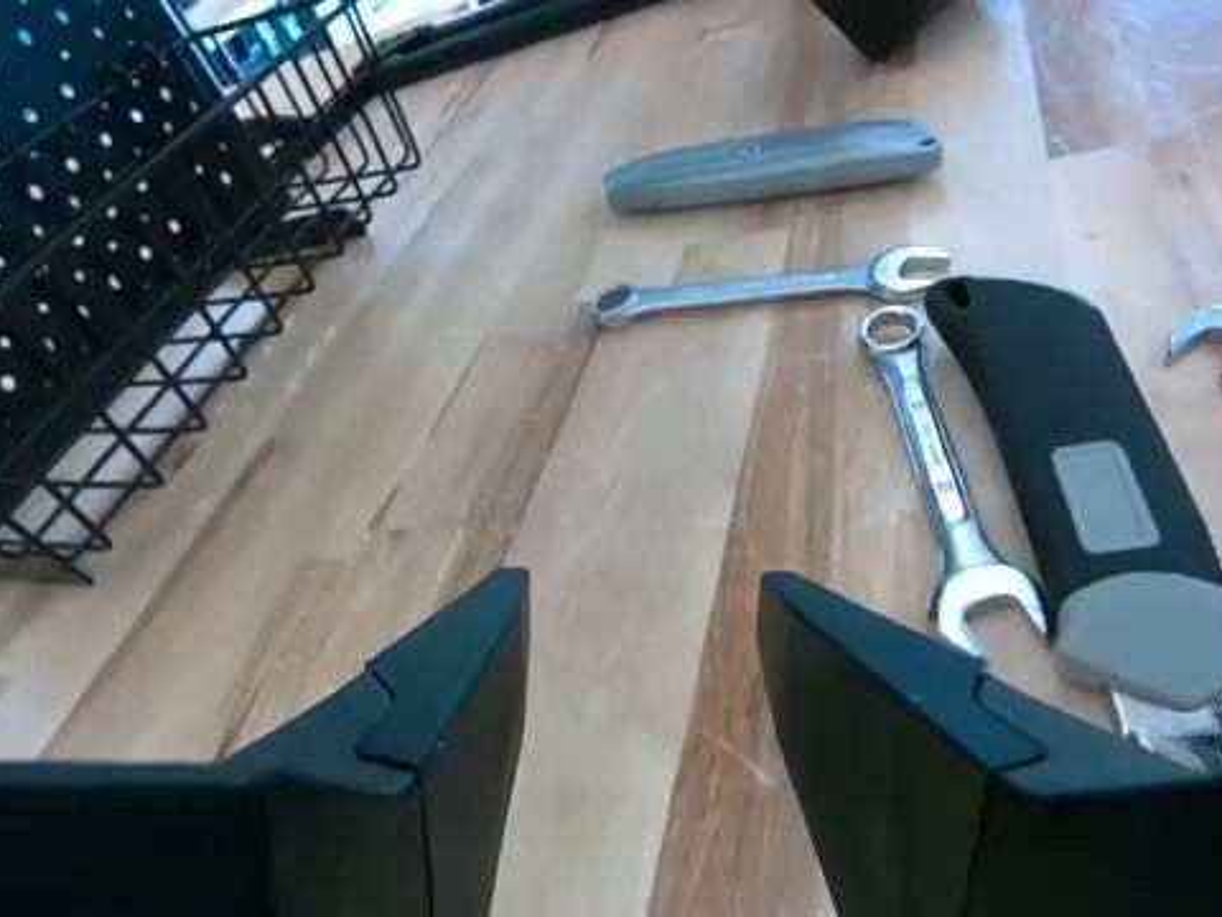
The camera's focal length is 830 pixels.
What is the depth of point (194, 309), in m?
0.418
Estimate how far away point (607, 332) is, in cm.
32.1
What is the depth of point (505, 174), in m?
0.475
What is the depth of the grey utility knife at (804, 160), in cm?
34.6
